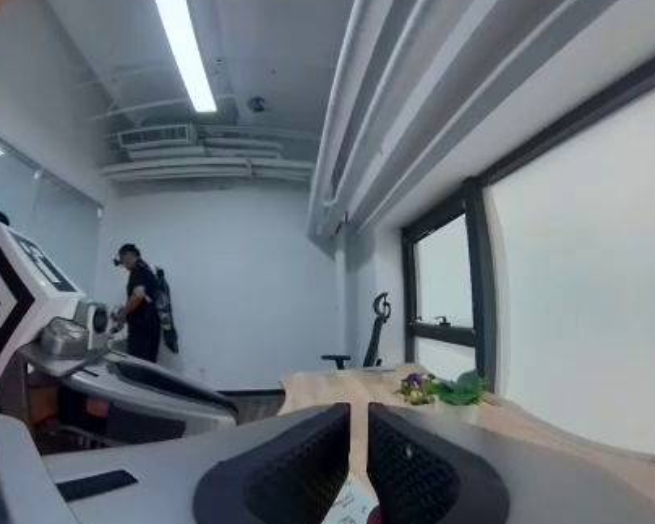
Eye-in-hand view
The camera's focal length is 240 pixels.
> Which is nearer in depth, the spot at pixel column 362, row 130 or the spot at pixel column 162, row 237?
The spot at pixel column 362, row 130 is nearer.
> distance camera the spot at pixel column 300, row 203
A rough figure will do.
3.2 m or so.
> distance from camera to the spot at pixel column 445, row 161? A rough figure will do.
Its depth is about 1.1 m.
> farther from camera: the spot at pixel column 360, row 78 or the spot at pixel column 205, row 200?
The spot at pixel column 205, row 200 is the farther one.
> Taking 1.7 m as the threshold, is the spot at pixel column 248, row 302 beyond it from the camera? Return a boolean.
true
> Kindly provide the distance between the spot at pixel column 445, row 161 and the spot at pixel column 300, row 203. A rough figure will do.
Roughly 2.3 m.
